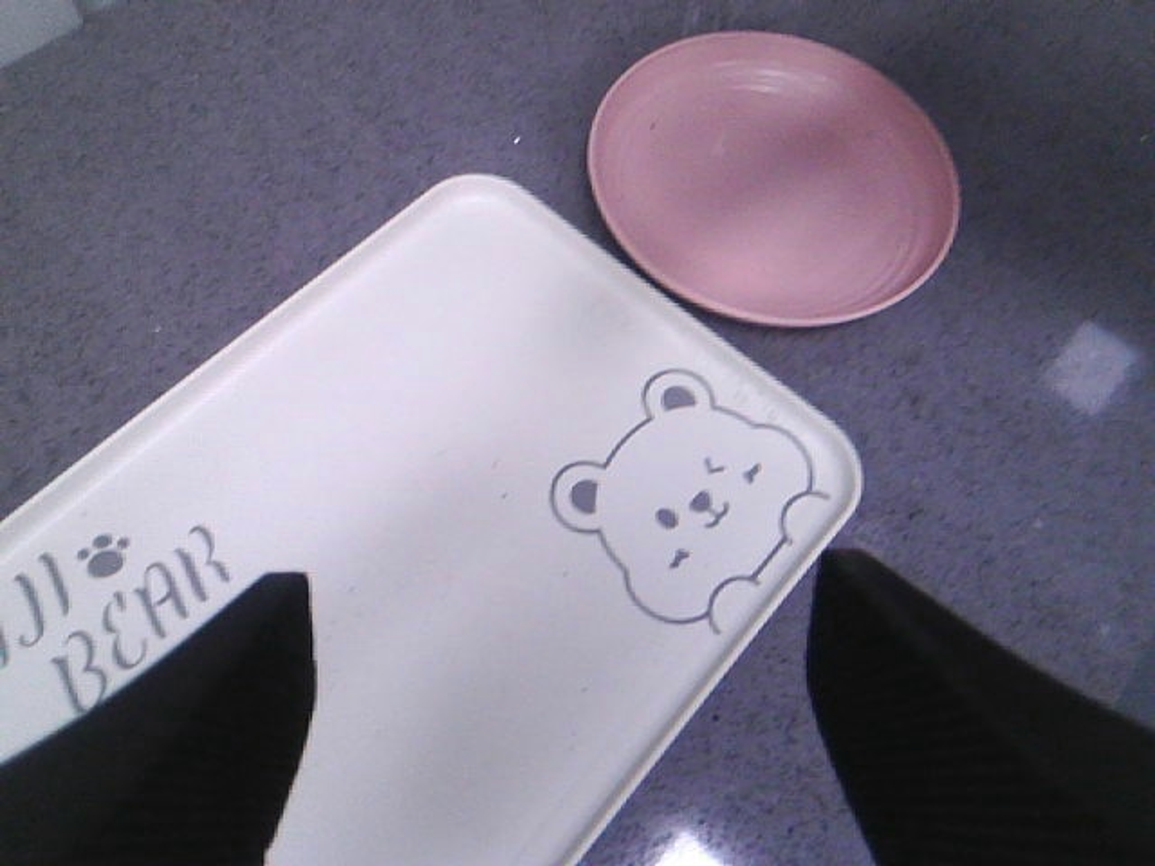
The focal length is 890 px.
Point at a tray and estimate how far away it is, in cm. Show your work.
Position in the image: (544, 500)
Edge pixels: (167, 395), (643, 771)
Apparent size = √((643 − 167)² + (771 − 395)²) = 607 px
True size ≈ 27.0 cm
Distance from the camera = focal length × true size ÷ apparent size = 890 × 27.0 ÷ 607 = 39.6 cm
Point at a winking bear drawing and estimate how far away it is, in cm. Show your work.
Position in the image: (688, 500)
Edge pixels: (627, 434), (762, 566)
Apparent size = √((762 − 627)² + (566 − 434)²) = 189 px
True size ≈ 8.7 cm
Distance from the camera = focal length × true size ÷ apparent size = 890 × 8.7 ÷ 189 = 41.0 cm
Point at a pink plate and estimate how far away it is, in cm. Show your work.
Position in the image: (767, 175)
Edge pixels: (591, 142), (957, 215)
Apparent size = √((957 − 591)² + (215 − 142)²) = 373 px
True size ≈ 19.7 cm
Distance from the camera = focal length × true size ÷ apparent size = 890 × 19.7 ÷ 373 = 47.0 cm
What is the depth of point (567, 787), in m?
0.359
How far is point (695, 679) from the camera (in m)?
0.382
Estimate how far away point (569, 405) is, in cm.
43.7
